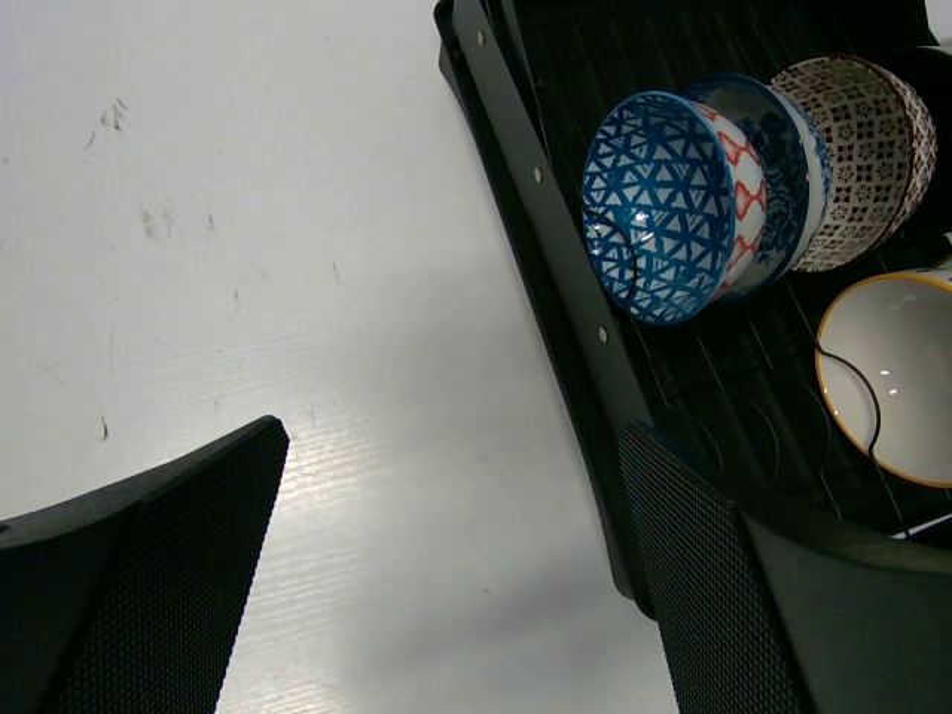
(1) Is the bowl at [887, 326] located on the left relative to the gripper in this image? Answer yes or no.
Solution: No.
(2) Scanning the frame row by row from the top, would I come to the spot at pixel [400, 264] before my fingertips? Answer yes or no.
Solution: Yes.
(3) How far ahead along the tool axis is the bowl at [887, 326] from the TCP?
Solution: 13.8 cm.
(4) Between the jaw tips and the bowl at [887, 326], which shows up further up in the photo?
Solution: The bowl at [887, 326].
